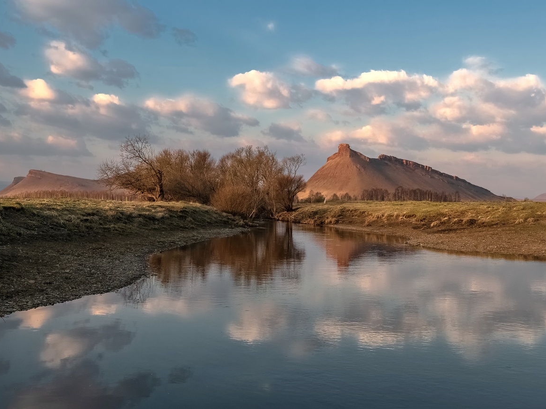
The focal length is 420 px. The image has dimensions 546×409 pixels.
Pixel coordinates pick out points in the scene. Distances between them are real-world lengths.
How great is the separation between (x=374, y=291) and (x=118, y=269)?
11.0 m

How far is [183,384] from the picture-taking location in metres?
7.71

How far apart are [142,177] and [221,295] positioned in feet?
176

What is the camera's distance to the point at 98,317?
11713 mm

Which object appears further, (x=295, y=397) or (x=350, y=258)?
(x=350, y=258)

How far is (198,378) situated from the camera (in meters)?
7.97

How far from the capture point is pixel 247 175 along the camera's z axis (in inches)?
2909

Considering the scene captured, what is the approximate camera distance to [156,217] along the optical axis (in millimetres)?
39810

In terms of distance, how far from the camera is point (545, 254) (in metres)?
24.6

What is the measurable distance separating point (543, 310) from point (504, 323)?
7.44ft

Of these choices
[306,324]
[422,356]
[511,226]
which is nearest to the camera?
[422,356]

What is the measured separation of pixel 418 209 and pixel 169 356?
47597 mm

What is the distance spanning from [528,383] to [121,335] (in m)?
8.77

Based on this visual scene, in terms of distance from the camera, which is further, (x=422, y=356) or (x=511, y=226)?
(x=511, y=226)

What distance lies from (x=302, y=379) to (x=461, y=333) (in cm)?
486

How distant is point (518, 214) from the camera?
39.3m

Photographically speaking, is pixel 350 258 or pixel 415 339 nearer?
pixel 415 339

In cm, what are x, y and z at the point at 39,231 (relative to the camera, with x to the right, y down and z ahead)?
(-1227, 143, 2298)

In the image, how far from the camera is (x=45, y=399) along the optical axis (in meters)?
7.14

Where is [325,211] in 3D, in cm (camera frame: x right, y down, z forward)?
(901, 125, 7164)

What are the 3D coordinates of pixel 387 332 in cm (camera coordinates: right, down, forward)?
(286, 321, 1048)

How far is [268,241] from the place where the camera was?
118 feet

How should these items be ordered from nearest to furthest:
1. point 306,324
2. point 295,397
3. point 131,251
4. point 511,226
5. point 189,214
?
point 295,397, point 306,324, point 131,251, point 511,226, point 189,214
